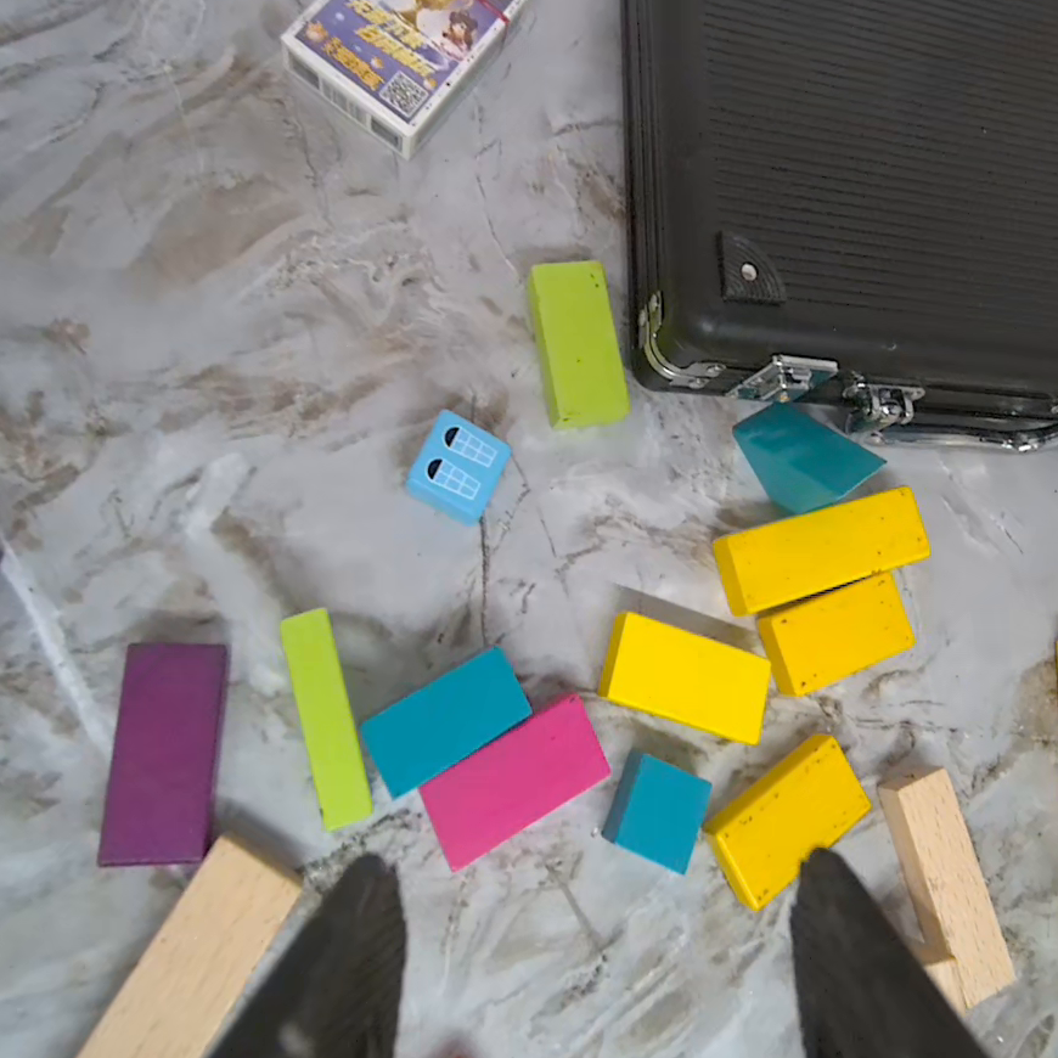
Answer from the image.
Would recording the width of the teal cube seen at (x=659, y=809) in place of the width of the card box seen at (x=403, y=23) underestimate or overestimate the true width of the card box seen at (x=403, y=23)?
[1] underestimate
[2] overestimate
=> 1
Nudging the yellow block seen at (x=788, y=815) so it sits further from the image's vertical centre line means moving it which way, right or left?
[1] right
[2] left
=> 1
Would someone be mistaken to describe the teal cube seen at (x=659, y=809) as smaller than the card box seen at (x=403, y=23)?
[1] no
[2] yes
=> 1
